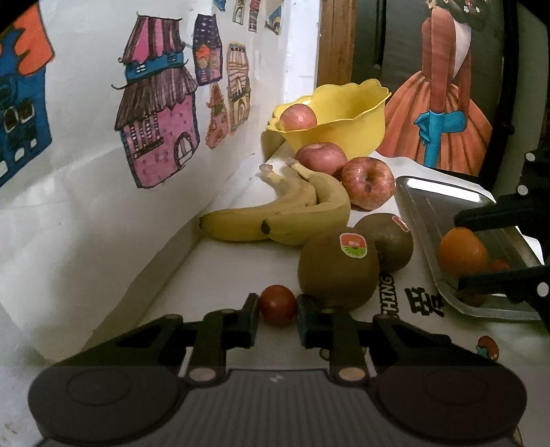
[INFO] the cherry tomato located at x=277, y=304 depth estimate: 14.9 cm
[INFO] steel tray position in the image: x=426, y=206
[INFO] the kiwi located at x=339, y=272 distance from viewpoint: 14.6 cm
